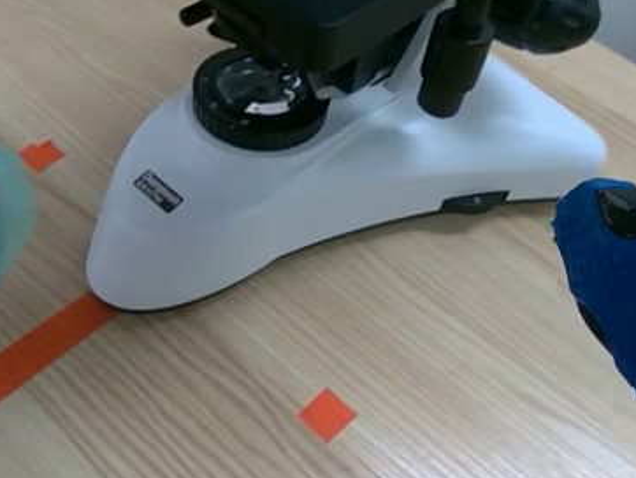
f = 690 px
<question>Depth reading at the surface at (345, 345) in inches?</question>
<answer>13.5 inches</answer>
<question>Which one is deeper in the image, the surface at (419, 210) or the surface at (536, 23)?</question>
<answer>the surface at (419, 210)</answer>
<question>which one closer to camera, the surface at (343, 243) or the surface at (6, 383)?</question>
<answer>the surface at (6, 383)</answer>
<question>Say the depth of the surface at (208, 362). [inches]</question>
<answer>12.9 inches</answer>
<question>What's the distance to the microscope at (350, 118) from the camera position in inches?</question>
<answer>13.2 inches</answer>
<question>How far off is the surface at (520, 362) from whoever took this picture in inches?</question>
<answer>13.8 inches</answer>
